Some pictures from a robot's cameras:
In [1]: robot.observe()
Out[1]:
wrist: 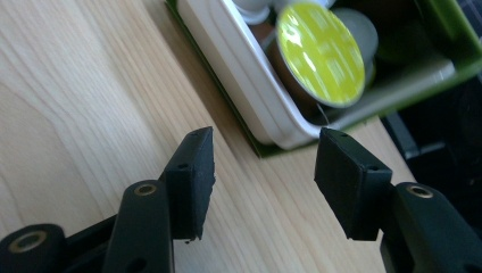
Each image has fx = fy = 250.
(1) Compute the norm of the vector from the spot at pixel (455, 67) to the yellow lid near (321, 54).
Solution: 54 mm.
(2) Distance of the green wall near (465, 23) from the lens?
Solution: 99 mm.
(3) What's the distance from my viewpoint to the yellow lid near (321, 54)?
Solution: 118 mm.
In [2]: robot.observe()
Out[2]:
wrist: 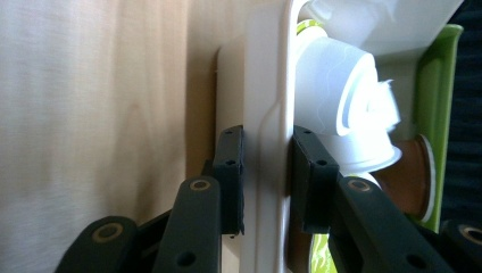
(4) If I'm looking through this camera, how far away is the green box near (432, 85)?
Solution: 156 mm.
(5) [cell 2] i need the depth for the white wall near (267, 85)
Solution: 89 mm.
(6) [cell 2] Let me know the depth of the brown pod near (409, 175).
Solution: 155 mm.
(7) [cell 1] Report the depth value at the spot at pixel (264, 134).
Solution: 164 mm.
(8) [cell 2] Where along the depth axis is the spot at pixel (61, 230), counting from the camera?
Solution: 74 mm.
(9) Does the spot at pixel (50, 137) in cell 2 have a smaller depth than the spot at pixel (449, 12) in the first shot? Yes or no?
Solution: Yes.
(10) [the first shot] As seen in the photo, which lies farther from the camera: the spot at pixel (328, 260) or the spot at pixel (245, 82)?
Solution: The spot at pixel (328, 260).
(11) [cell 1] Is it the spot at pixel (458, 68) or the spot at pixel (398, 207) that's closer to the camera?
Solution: The spot at pixel (398, 207).
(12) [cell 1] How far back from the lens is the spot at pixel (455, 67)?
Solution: 101 mm.
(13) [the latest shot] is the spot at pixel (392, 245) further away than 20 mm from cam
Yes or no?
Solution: Yes.
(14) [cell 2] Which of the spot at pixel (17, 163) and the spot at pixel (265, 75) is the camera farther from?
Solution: The spot at pixel (265, 75).
